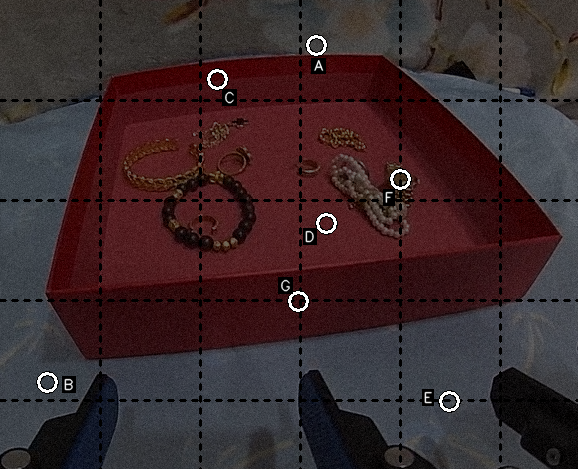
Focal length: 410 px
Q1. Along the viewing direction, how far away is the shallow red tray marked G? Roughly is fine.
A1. 160 millimetres

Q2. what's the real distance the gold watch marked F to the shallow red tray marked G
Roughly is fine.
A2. 133 millimetres

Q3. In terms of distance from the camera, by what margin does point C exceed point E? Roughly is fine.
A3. 170 millimetres

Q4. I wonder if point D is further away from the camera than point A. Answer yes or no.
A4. no

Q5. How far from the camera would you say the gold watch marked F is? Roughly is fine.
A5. 255 millimetres

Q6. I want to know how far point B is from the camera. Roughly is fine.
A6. 148 millimetres

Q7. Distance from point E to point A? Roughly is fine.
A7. 412 millimetres

